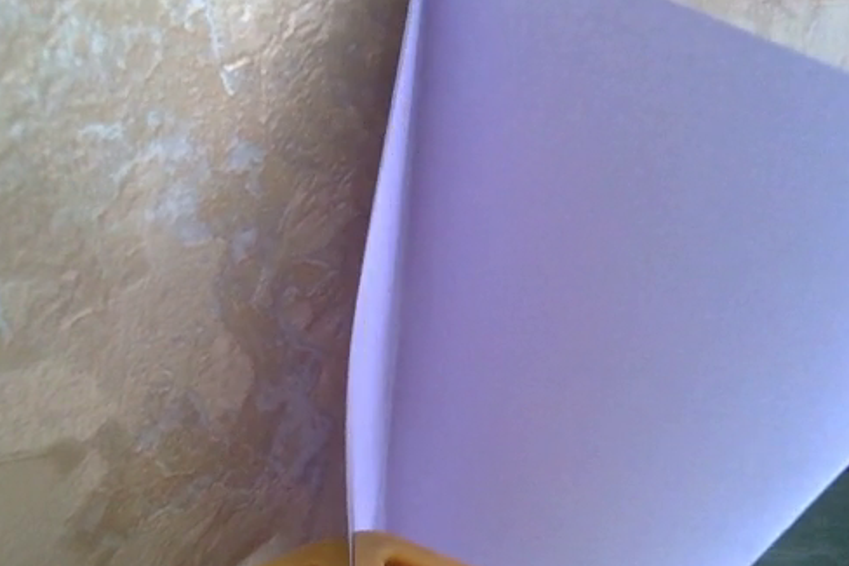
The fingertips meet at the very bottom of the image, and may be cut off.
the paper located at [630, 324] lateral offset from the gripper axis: 4.2 cm right.
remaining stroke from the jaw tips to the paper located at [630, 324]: 2.1 cm.
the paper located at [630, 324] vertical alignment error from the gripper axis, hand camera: 2.7 cm up.
